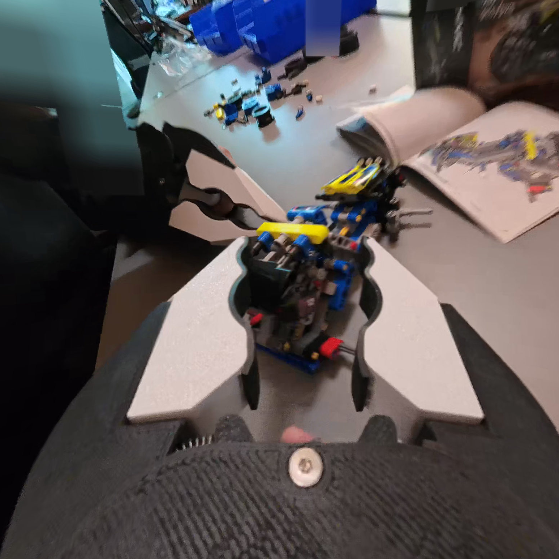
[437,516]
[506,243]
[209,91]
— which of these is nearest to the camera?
[437,516]

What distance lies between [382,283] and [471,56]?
29.0cm

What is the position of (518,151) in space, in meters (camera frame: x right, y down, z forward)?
(0.184, -0.099, 0.202)

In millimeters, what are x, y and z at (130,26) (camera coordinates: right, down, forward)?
(-1370, -2368, 2718)

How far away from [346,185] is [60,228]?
30.7 centimetres

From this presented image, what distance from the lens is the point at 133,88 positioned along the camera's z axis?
323.7cm

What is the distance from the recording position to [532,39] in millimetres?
202

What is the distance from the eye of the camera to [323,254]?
181mm

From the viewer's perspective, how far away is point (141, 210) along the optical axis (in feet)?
0.817

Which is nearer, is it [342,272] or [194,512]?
[194,512]

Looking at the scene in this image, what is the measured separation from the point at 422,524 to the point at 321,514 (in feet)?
0.050

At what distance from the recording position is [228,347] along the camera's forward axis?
7.9 cm

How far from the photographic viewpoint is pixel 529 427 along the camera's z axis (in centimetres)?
5.6

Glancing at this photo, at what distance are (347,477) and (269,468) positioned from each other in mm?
13

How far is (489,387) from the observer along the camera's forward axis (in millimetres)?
64

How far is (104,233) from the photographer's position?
15.89 inches

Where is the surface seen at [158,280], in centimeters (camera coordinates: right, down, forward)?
(-12.5, -0.1, 32.2)

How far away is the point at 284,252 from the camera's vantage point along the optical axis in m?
0.157

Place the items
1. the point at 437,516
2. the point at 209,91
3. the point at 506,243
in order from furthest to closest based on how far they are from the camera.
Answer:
the point at 209,91
the point at 506,243
the point at 437,516

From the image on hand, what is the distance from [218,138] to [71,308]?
340 millimetres

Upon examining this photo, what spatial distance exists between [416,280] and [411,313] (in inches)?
0.67

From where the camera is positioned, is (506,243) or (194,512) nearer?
(194,512)
